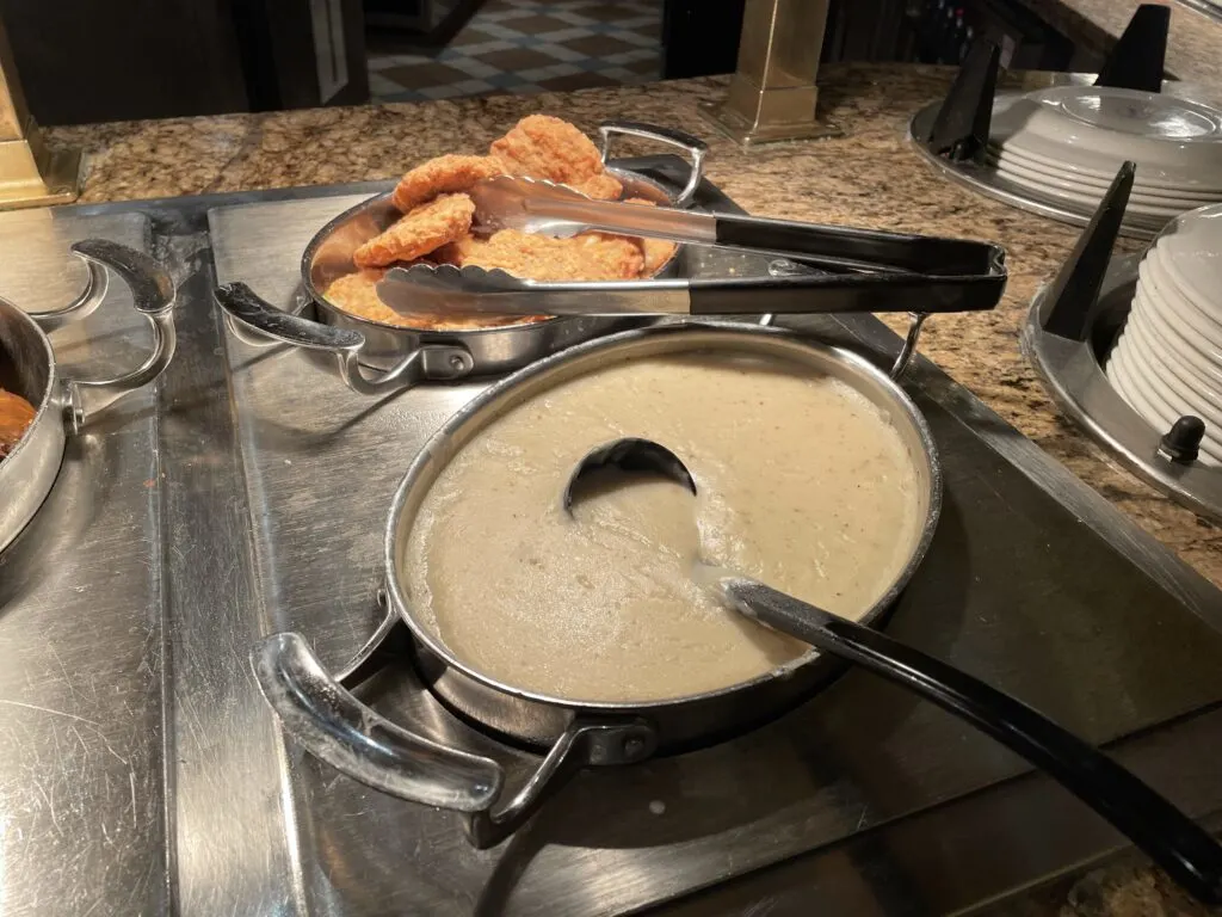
How much distance lies between the pan of gravy at column 635, row 546 and the fried steak piece at column 550, row 254, point to point? [centimetres] Just the number.
Answer:
22.8
between the breaded fried cutlet at column 377, row 311 and the spot at column 161, row 714 which is further from camera
Answer:
breaded fried cutlet at column 377, row 311
Tell me the distance from the viewpoint to the metal tongs at column 798, row 289. [centimetres] Just the number.
Answer:
62.0
What is the range offset of the spot at column 667, row 637 behind the spot at column 473, row 788? [centimetres] Just the number.
Answer:
7.3
Of the fried steak piece at column 550, row 254 and the pan of gravy at column 635, row 546, which sits deeper in the scene?
Answer:
fried steak piece
Would you say the spot at column 73, row 764 sits under 90 cm away from the camera?
Answer:
yes
how far is the metal tongs at column 798, row 289 from the breaded fried cutlet at column 377, row 311 in real life
[centimetres] Just the number.
Answer:
21.8
